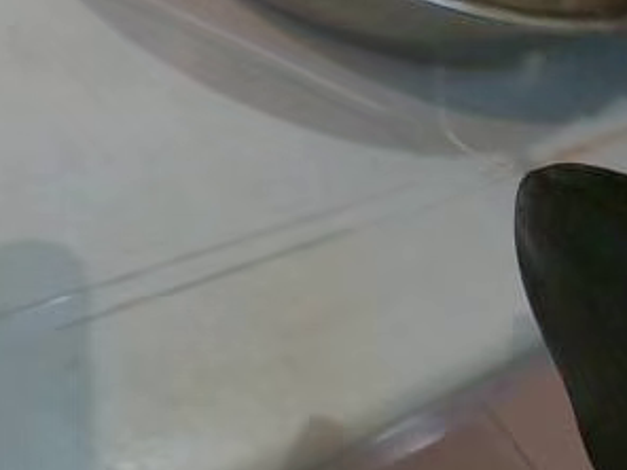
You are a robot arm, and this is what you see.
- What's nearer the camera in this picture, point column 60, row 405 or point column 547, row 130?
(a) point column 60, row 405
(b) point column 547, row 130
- (a)
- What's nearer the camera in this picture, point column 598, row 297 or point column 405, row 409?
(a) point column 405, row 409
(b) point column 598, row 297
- (b)
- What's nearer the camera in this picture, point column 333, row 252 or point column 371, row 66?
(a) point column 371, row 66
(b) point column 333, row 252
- (b)
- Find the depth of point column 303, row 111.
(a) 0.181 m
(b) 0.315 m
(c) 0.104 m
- (a)
